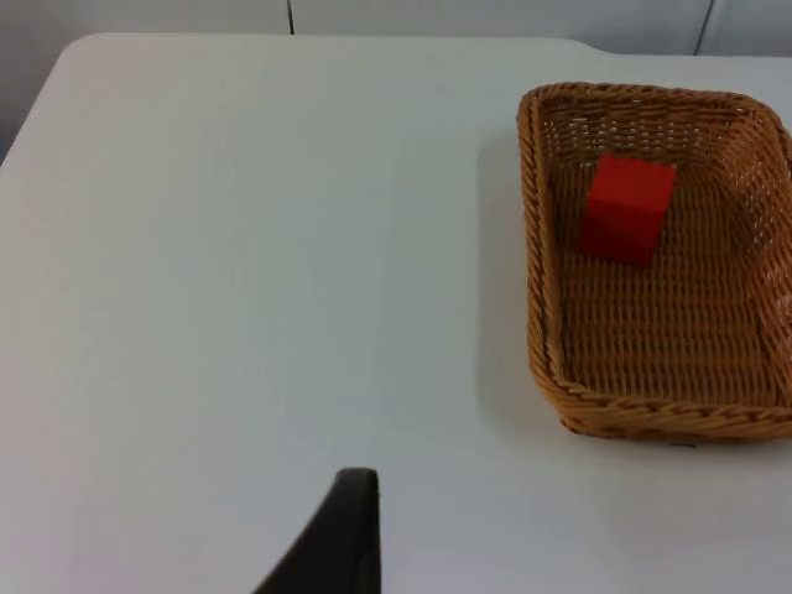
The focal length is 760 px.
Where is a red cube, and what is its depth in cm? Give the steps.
Location: (628, 201)
Edges: (615, 259), (637, 159)
Apparent span = sqrt((637 - 615)^2 + (259 - 159)^2) = 102 px
Actual span ≈ 6.8 cm
Depth = focal length * actual span / apparent span = 760 * 6.8 / 102 = 50.7 cm
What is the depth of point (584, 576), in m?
0.398
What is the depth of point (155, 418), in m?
0.453
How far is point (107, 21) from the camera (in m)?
0.726
